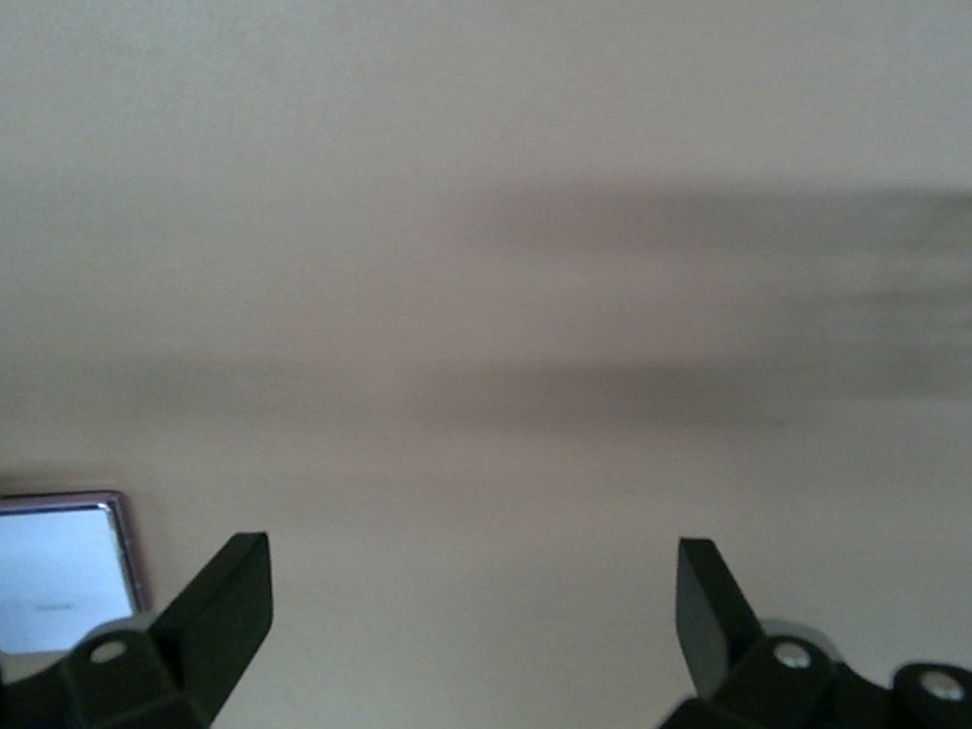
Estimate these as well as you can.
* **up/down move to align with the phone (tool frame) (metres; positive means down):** 0.091
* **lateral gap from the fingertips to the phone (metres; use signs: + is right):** -0.228
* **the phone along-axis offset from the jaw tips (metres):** 0.175
